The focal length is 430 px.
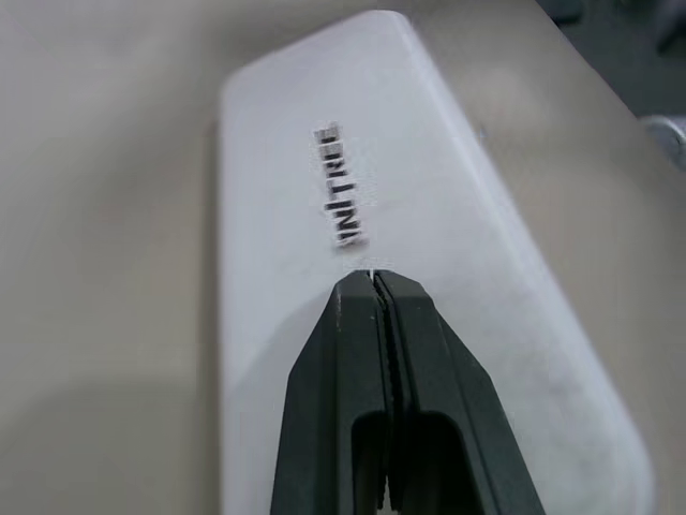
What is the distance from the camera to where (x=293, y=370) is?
0.07m

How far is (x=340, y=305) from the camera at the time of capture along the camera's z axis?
0.245ft

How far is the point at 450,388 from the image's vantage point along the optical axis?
0.06 metres

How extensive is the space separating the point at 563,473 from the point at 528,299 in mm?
33

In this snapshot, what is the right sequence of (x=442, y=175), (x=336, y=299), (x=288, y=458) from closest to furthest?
(x=288, y=458), (x=336, y=299), (x=442, y=175)

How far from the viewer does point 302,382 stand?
0.06 m

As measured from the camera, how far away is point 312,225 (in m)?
0.11

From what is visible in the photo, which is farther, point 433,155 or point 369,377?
point 433,155

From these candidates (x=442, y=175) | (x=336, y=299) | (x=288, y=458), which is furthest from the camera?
(x=442, y=175)

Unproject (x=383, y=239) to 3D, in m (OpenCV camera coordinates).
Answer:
(0.010, -0.005, 0.105)

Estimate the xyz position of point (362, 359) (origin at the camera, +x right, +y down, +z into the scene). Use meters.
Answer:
(0.003, 0.015, 0.065)

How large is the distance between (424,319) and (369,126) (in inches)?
2.72

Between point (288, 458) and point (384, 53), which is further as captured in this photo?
point (384, 53)

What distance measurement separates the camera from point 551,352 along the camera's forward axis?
0.08 metres

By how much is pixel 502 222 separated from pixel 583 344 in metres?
0.03

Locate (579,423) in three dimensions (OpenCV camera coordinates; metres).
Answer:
(0.044, 0.031, 0.078)

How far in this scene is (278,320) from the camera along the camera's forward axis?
0.10 metres

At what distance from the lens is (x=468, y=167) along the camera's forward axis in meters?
0.11

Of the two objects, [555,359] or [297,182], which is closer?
[555,359]

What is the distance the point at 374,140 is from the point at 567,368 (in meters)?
0.07

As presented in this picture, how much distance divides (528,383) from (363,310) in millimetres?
37

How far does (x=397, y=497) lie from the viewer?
0.07 m
